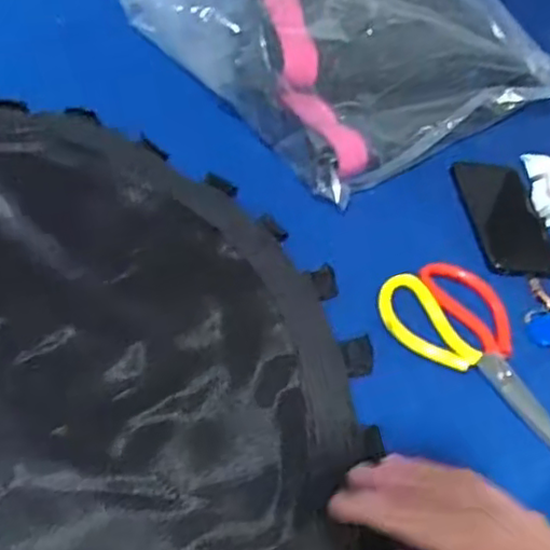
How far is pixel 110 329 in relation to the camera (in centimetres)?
55.1

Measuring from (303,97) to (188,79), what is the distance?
0.544ft

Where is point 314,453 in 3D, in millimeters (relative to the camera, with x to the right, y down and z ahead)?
(28, 126, 488)

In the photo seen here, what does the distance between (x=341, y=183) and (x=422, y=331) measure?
0.561ft

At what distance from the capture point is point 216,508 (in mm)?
454

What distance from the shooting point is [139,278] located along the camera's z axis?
586 millimetres

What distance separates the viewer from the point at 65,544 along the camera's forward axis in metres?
0.439

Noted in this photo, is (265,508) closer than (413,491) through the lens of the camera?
No

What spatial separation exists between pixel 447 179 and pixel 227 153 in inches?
9.13

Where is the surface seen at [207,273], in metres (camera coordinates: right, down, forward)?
(-0.056, -0.001, 0.598)

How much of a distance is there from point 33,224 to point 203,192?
5.98 inches

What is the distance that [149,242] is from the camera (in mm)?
612

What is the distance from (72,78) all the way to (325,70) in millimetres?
268

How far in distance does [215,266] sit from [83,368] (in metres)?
0.141

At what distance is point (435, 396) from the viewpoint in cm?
55.2

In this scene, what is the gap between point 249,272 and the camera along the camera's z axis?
60.6cm

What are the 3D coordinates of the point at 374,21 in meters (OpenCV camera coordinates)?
(0.106, -0.267, 0.755)

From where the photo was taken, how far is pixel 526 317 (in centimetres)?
61.5

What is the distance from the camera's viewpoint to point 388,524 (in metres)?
0.395

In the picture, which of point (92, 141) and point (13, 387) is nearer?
point (13, 387)

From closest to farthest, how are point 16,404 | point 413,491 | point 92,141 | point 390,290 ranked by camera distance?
point 413,491 → point 16,404 → point 390,290 → point 92,141

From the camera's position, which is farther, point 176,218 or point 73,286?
point 176,218

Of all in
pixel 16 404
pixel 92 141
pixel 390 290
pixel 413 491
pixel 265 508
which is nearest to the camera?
pixel 413 491
